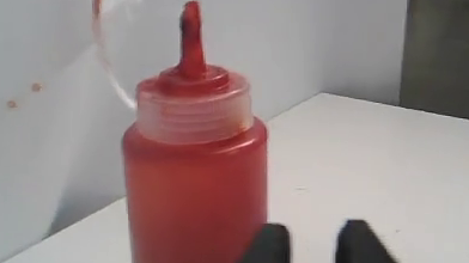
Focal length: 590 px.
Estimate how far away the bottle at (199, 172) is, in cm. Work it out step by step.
True size ≈ 6.8 cm
Opposite edges: (126, 179), (267, 167)
Size in the image = √((267 − 126)² + (179 − 167)²) = 142 px
Distance from the camera = focal length × true size / size in the image = 590 × 6.8 / 142 = 28.3 cm
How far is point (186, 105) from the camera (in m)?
0.262
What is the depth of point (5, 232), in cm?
43.9
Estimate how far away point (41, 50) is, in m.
0.412
